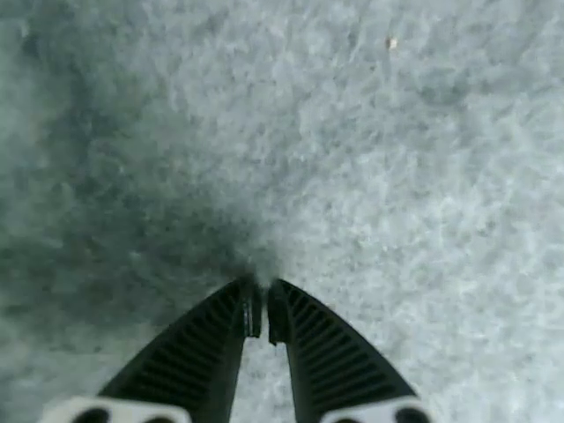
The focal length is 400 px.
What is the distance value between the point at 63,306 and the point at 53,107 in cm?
6.0

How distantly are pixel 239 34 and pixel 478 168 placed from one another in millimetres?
82

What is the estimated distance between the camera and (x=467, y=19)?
0.119m

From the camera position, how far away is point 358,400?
0.081 m

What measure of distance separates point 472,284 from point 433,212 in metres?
0.025

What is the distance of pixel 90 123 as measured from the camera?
120 mm

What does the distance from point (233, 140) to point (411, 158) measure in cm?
5.3

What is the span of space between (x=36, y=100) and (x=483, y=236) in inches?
5.54

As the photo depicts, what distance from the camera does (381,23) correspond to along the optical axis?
0.119m

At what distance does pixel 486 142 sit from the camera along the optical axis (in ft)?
0.389

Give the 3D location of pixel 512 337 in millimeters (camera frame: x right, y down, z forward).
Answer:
(66, 38, 120)

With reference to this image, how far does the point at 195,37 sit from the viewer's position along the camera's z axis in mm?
120

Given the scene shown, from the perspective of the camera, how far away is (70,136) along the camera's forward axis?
12.1cm

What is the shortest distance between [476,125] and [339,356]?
0.078 m

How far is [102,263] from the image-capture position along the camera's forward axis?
12.1 cm

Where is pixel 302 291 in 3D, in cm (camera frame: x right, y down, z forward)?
(0.3, 2.3, 11.3)

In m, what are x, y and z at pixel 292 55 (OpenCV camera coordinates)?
(0.000, -0.047, 0.120)

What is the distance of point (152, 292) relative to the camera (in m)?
0.121
